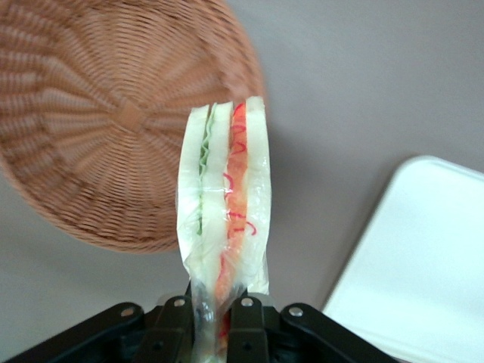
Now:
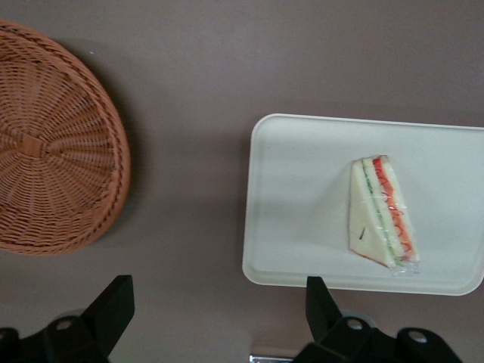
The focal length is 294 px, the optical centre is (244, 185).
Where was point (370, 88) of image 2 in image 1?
out of view
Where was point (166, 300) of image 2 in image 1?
hidden
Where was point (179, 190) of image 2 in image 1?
[282, 213]
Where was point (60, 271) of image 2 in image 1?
[106, 264]
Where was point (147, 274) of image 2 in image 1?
hidden
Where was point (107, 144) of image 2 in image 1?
hidden
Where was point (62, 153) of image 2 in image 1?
[165, 136]
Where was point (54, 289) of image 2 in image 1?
[91, 281]
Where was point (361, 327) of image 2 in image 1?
on the gripper
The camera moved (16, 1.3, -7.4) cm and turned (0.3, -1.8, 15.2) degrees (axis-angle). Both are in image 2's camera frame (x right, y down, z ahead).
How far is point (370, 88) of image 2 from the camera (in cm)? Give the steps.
Match in image 1: out of view, so can't triangulate
Estimated depth ≈ 38.0 cm
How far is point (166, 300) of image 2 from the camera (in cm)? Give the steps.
Match in image 1: hidden, so can't triangulate
Estimated depth ≈ 49.2 cm
